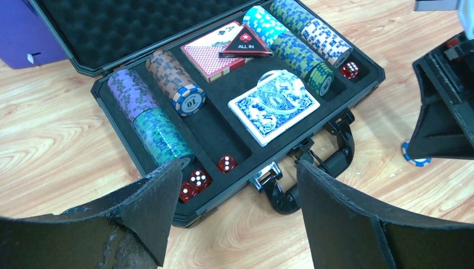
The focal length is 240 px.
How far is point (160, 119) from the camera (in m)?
0.260
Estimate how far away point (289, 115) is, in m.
0.277
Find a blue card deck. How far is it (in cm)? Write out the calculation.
Location: (277, 103)
Edge pixels: (257, 83), (290, 127)
Span in the image = √((290 - 257)² + (127 - 83)²) = 55 px
Physical span ≈ 6.5 cm
Distance = focal length · physical span / span in the image = 240 · 6.5 / 55 = 28.4 cm
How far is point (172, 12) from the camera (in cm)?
33.7
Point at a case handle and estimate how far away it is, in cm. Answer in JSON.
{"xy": [283, 200], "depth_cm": 26.9}
